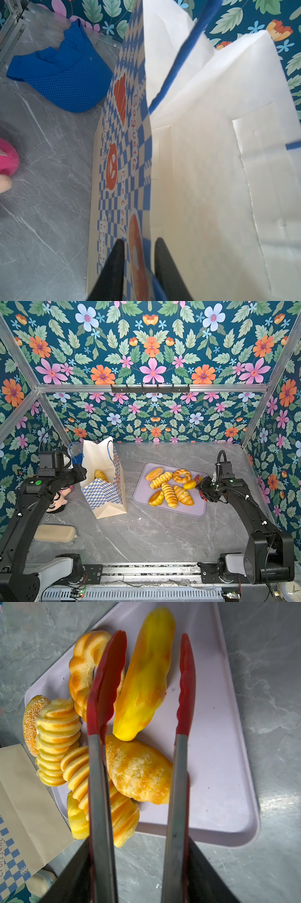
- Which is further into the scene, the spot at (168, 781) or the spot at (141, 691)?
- the spot at (168, 781)
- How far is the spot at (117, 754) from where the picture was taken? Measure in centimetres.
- 19.7 centimeters
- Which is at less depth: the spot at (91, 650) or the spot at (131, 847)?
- the spot at (91, 650)
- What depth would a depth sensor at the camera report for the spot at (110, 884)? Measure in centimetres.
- 7.1 centimeters
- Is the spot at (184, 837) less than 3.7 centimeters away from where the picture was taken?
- no
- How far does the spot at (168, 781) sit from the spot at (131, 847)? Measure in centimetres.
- 17.3 centimeters
